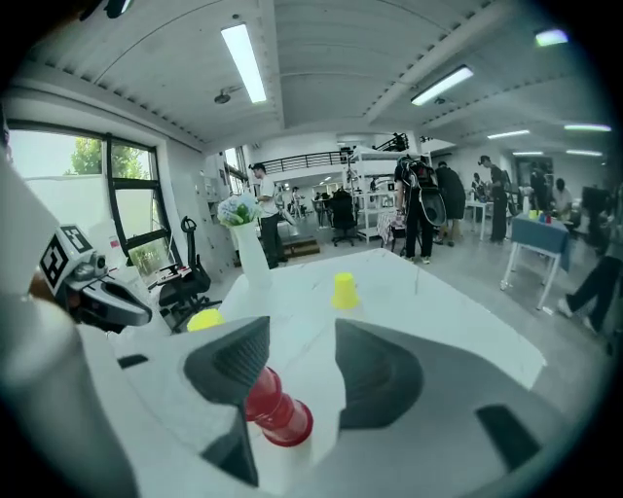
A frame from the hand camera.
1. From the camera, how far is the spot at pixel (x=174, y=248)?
203.5 cm.
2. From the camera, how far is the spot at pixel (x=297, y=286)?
49.7 cm.
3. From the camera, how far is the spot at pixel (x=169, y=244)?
197.7 cm.
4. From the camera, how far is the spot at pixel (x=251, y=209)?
44.3 cm.
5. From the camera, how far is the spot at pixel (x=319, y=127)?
268.6 cm.
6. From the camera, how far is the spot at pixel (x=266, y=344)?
9.4 cm.
